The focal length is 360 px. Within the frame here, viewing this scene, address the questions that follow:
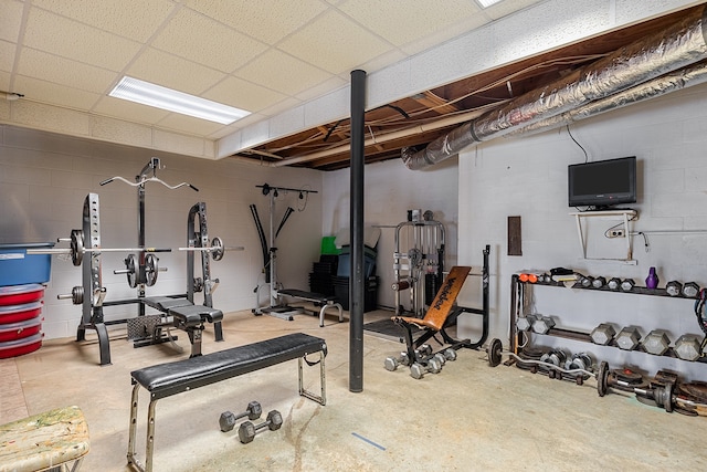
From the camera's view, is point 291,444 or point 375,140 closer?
point 291,444

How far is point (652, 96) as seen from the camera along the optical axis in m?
2.68

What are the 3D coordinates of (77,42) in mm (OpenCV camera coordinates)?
(-2024, -1420, 2609)

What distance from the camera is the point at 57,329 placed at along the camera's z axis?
4.42m

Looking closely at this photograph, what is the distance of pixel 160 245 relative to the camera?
17.3ft

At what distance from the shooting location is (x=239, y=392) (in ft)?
9.80

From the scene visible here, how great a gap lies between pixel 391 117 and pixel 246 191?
125 inches

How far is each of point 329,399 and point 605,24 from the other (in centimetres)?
307

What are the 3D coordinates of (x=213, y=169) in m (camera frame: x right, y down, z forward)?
(-2.32, -1.10, 5.89)

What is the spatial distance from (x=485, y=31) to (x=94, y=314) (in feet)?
14.7

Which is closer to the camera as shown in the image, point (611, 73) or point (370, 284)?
point (611, 73)

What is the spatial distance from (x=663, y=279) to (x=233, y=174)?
5854 millimetres

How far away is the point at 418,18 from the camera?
7.64 feet

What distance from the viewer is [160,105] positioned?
154 inches

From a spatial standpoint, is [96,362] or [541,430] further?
[96,362]

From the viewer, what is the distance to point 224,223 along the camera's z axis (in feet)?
19.8

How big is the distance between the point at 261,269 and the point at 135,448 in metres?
4.36

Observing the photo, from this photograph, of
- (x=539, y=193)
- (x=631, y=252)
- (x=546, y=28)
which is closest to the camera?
(x=546, y=28)

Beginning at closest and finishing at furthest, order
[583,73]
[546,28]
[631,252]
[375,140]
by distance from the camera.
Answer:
[546,28] < [583,73] < [631,252] < [375,140]

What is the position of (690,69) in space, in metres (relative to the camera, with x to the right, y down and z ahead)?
(2.31, -1.14, 2.43)

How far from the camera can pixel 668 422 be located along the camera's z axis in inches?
99.5

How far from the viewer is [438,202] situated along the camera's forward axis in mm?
5684

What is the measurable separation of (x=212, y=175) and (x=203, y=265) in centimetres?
201
